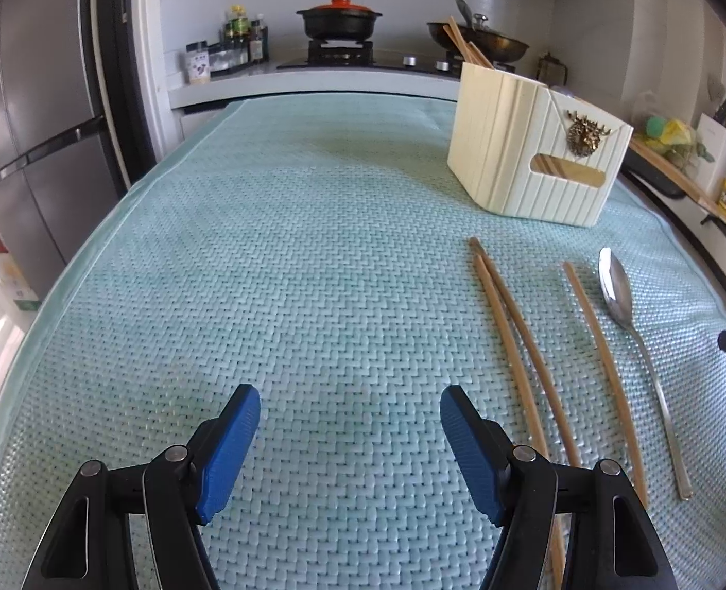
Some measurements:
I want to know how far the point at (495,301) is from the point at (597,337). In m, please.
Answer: roughly 0.075 m
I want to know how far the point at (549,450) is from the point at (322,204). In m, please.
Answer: roughly 0.234 m
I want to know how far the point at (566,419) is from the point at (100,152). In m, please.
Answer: roughly 0.954 m
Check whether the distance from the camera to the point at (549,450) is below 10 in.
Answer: yep
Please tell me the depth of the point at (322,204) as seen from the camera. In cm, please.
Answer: Close to 25.3 cm.
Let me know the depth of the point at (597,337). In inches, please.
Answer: The point at (597,337) sits about 6.3 in away.
